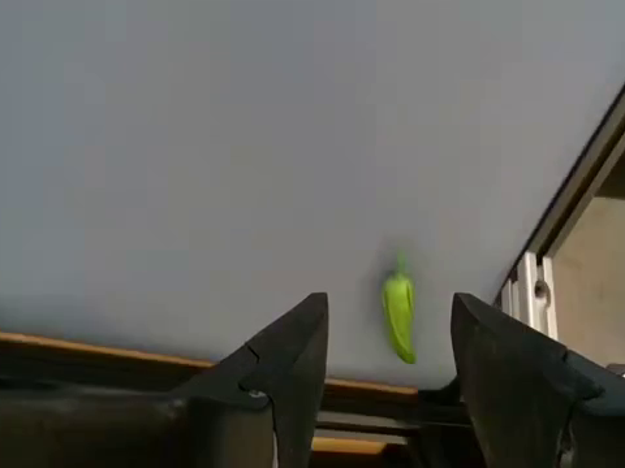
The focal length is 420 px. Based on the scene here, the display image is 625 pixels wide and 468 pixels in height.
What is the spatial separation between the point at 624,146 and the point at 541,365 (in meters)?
0.193

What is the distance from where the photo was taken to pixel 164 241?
181 millimetres

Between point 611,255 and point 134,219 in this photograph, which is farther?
point 611,255

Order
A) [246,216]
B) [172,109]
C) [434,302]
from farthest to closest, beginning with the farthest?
[434,302] > [246,216] > [172,109]

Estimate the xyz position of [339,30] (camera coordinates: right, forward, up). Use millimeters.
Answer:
(10, 155, 75)

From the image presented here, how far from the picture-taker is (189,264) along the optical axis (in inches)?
7.41

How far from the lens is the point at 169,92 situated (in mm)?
154

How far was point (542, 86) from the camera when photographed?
0.182 m

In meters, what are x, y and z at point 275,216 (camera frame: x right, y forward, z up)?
(-0.016, 0.186, 0.008)

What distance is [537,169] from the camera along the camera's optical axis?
20.3cm

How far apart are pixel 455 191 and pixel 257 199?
3.70 inches

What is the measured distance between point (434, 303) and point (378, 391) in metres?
0.066

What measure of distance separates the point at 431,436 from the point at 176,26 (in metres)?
0.248

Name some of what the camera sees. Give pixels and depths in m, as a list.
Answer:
- green pepper [399, 316]: 0.207 m

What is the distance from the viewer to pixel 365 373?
247 millimetres

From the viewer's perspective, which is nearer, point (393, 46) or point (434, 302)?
point (393, 46)

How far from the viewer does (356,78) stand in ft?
0.539

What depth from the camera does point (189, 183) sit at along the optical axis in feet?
0.562
